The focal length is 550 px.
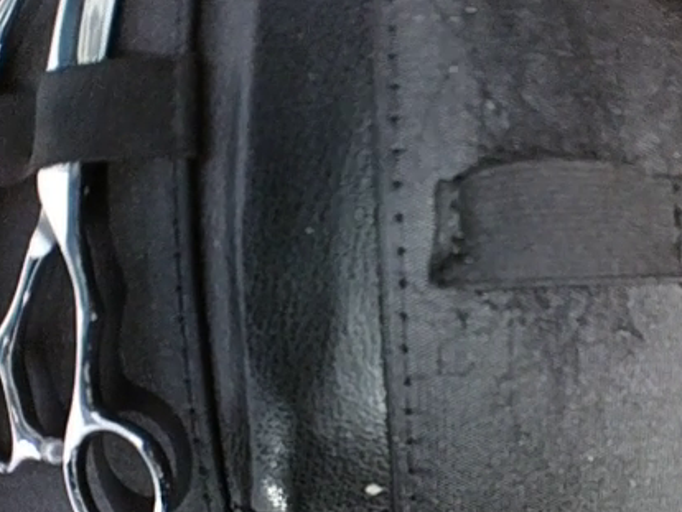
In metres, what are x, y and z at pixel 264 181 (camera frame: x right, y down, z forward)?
(-0.013, -0.012, 0.091)

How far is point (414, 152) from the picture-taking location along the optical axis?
85 millimetres

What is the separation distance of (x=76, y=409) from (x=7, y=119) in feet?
0.191

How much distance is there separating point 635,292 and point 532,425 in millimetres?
27

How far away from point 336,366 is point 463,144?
0.041m

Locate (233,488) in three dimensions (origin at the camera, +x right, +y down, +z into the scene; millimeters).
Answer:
(-21, 41, 94)

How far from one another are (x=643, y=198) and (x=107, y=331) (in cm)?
9.4

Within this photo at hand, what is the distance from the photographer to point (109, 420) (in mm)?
90

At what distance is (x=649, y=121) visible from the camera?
77 mm

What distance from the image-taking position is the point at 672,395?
0.076m

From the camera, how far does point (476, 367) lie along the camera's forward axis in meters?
0.084

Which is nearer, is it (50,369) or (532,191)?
(532,191)

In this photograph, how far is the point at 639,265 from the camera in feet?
0.253

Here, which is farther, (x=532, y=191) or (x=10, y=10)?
(x=10, y=10)

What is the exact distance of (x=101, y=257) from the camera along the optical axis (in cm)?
9.5

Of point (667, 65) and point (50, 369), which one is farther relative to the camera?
point (50, 369)

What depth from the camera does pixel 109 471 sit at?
9.9cm

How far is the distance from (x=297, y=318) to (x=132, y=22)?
0.065 m

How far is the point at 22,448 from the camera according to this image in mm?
96

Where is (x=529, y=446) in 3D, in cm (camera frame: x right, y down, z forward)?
(3.0, 3.1, 8.2)

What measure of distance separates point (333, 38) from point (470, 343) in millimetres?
55
